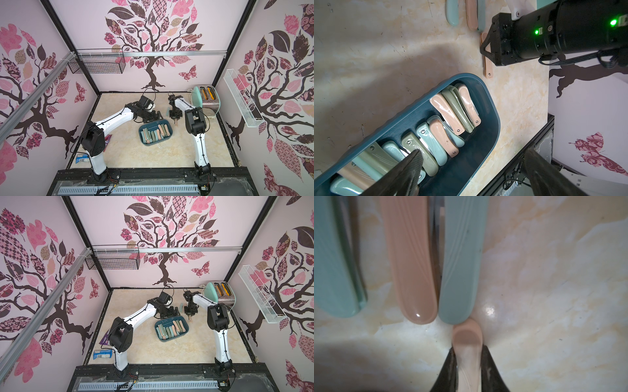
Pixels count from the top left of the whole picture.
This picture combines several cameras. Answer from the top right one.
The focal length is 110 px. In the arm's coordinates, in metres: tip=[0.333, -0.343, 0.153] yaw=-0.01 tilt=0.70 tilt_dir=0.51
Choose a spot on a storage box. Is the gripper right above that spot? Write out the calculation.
Storage box: at (485, 141)
Going straight down, the gripper lands at: (430, 117)
Offset right in the image ≈ 0.106 m
Offset up in the image ≈ -0.065 m
Image right, in the arm's axes = (cos(yaw), sin(yaw)) = (cos(-0.01), sin(-0.01)) = (1.000, -0.010)
Image up, in the arm's axes = (-sin(yaw), cos(yaw)) = (0.010, 1.000)
Move = offset right × image right + offset up × image up = 0.106 × (1.000, -0.010) + (-0.065) × (0.010, 1.000) = (0.105, -0.066) m
New position = tip + move = (0.333, -0.343) + (0.105, -0.066) = (0.438, -0.409) m
Length of the move = √(0.105² + (-0.066)²) = 0.124 m
Lined up (within 0.02 m)? 0.124 ≥ 0.02, so no
